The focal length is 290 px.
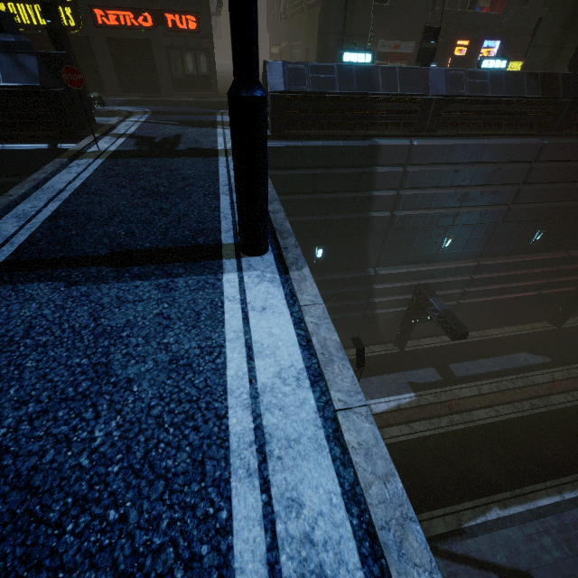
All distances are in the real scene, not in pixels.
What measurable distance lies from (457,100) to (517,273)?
1105 cm

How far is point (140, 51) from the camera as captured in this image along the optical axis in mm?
16156

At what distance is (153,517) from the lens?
69.2 inches

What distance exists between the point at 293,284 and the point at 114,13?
66.6 ft

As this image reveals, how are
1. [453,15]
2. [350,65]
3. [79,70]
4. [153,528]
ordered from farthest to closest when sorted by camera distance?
[453,15] → [350,65] → [79,70] → [153,528]

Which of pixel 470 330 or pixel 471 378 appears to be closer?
pixel 471 378

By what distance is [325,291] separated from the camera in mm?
14750

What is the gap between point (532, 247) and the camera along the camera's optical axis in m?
15.9

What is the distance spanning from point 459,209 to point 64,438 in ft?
50.1

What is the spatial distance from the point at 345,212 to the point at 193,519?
38.3ft

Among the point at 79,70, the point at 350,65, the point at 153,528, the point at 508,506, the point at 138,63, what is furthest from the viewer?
the point at 138,63

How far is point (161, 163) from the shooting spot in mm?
7102

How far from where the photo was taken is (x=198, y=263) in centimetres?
386

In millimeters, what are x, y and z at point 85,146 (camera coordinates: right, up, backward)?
(-5676, 3964, -8055)

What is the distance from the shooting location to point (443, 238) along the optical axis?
562 inches

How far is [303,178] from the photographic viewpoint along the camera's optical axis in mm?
10797

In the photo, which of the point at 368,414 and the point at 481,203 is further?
the point at 481,203

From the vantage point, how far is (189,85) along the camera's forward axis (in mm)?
17734

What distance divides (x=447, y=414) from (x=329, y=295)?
28.9 feet

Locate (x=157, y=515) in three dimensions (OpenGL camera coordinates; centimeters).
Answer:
(-80, -138, -176)

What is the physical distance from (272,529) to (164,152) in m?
8.72

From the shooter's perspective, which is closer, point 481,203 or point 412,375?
point 481,203

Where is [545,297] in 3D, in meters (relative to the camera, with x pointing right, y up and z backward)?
(16.75, -0.56, -18.84)
